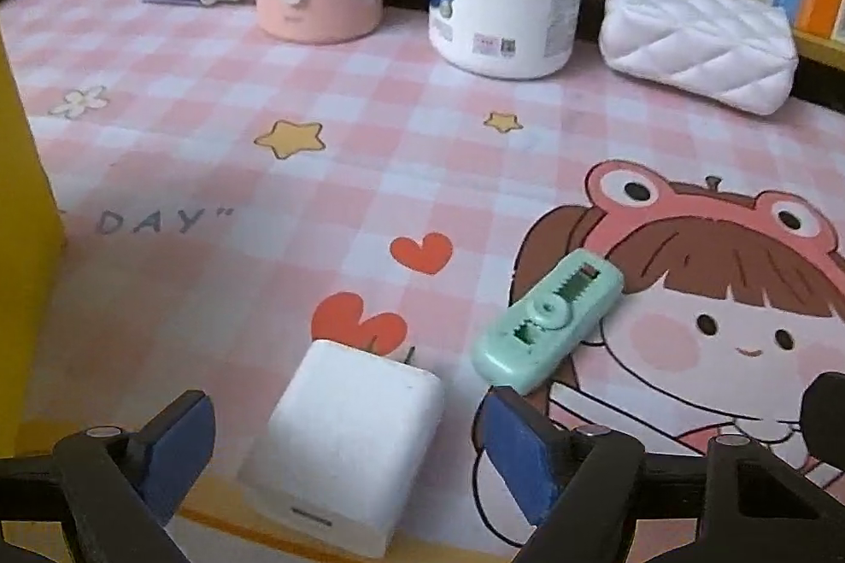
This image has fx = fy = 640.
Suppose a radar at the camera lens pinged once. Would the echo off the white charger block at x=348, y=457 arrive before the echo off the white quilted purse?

Yes.

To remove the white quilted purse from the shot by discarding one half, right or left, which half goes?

Right.

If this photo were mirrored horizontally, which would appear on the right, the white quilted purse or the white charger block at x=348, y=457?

The white charger block.

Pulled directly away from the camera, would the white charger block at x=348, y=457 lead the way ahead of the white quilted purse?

No.

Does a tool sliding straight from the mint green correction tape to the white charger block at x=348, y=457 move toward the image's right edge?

No.

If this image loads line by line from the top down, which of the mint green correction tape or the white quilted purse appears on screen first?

The white quilted purse.

